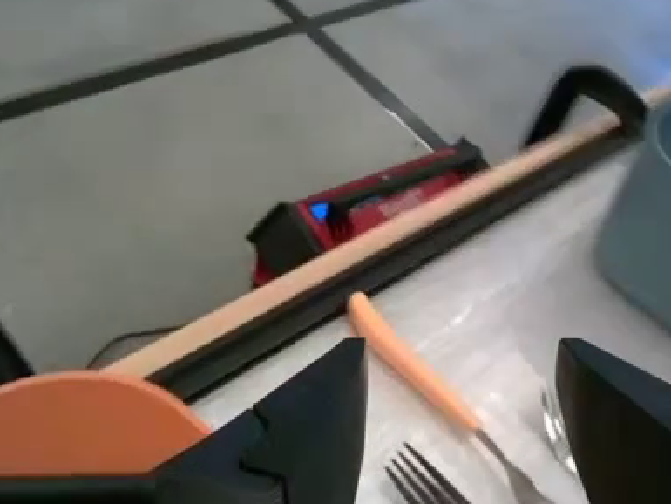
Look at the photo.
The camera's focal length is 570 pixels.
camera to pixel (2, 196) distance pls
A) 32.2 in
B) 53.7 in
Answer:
B
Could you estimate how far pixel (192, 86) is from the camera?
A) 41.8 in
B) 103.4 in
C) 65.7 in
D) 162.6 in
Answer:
C
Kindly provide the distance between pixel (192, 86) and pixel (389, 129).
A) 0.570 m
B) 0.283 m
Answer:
A
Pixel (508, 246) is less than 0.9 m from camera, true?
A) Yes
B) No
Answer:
A
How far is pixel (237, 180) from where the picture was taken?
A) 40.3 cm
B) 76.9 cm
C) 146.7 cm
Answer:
C
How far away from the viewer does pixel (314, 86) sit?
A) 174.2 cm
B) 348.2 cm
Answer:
A
